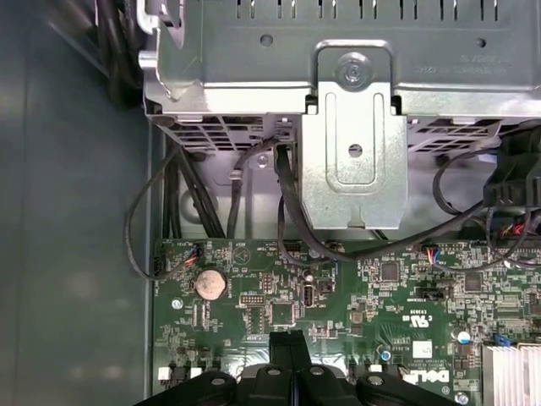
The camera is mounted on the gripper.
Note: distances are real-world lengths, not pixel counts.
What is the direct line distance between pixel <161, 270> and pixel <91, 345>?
7.2 centimeters.
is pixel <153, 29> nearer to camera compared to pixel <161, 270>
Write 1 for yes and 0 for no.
1
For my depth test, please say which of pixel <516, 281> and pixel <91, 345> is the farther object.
Pixel <516, 281>.
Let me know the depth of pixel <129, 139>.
19.7 centimeters.
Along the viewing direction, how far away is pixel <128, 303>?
19.6 centimeters.
